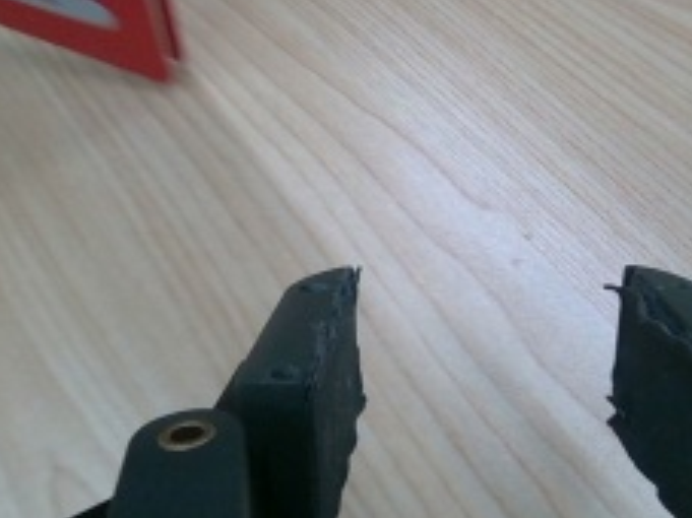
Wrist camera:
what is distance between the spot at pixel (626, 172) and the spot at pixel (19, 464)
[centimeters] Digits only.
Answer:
17.5
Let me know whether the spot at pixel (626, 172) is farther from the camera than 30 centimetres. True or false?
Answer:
false
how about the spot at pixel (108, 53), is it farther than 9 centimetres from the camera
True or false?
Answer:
true
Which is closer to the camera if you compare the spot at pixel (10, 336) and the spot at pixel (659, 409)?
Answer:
spot at pixel (659, 409)
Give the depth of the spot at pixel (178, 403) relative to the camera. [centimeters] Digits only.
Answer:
17.6
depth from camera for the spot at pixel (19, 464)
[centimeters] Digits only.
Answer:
18.0
